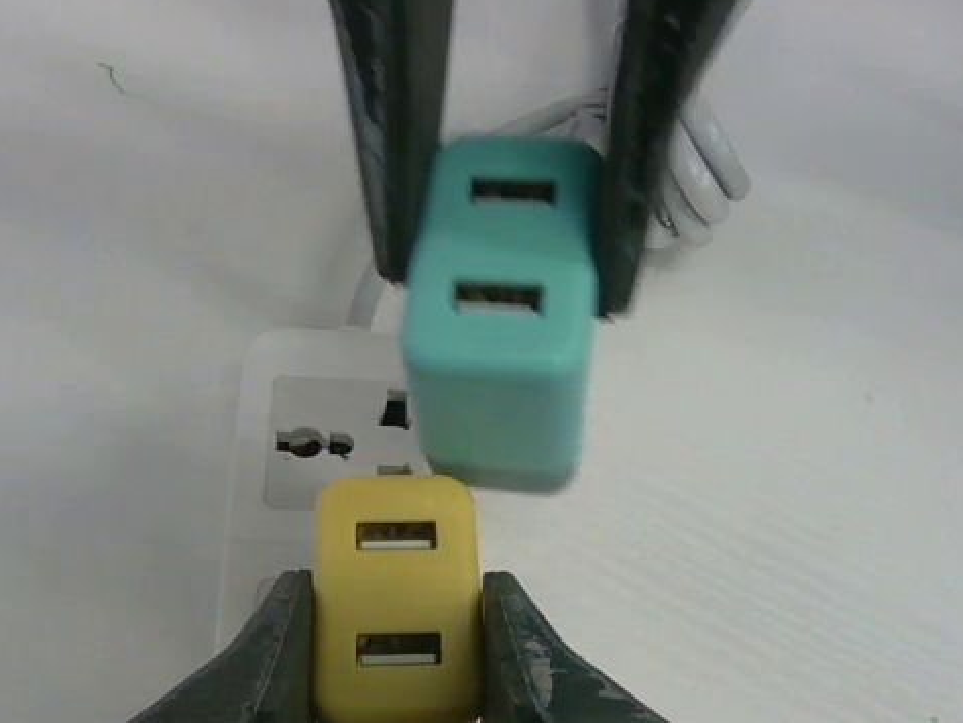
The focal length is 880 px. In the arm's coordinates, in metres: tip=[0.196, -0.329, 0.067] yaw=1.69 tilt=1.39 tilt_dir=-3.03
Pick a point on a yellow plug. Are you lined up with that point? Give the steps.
Yellow plug: at (398, 630)
Where the gripper would land if it went straight down: (405, 591)
Error right in the picture: about -0.003 m
Error up in the picture: about -0.013 m
Picture right, in the arm's axes = (cos(yaw), sin(yaw)) = (cos(1.69), sin(1.69)) = (-0.119, 0.993)
Picture up, in the arm's axes = (-sin(yaw), cos(yaw)) = (-0.993, -0.119)
Move = error right * picture right + error up * picture up = -0.003 * (-0.119, 0.993) + (-0.013) * (-0.993, -0.119) = (0.013, -0.001) m
New position = tip + move = (0.196, -0.329) + (0.013, -0.001) = (0.209, -0.330) m
Length of the move = sqrt(0.013^2 + (-0.001)^2) = 0.013 m
Lined up (within 0.02 m)? 0.013 < 0.02, so yes
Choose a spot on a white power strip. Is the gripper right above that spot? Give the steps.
White power strip: at (326, 428)
Where the gripper would land if it went straight down: (405, 591)
Error right in the picture: about -0.016 m
Error up in the picture: about 0.049 m
Picture right, in the arm's axes = (cos(yaw), sin(yaw)) = (cos(1.69), sin(1.69)) = (-0.119, 0.993)
Picture up, in the arm's axes = (-sin(yaw), cos(yaw)) = (-0.993, -0.119)
Move = error right * picture right + error up * picture up = -0.016 * (-0.119, 0.993) + 0.049 * (-0.993, -0.119) = (-0.047, -0.022) m
New position = tip + move = (0.196, -0.329) + (-0.047, -0.022) = (0.149, -0.351) m
Length of the move = sqrt((-0.047)^2 + (-0.022)^2) = 0.052 m
Lined up (within 0.02 m)? 0.052 >= 0.02, so no
